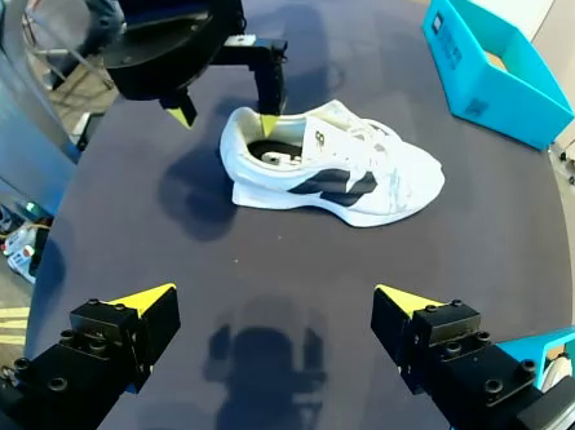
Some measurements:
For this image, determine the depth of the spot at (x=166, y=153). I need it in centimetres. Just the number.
37.1

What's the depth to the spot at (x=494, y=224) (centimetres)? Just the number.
35.3

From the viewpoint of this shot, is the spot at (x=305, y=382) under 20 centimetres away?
no

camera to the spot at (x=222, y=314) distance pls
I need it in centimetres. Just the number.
29.7

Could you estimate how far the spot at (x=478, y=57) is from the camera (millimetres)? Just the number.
319

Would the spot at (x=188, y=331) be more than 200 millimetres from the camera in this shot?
yes

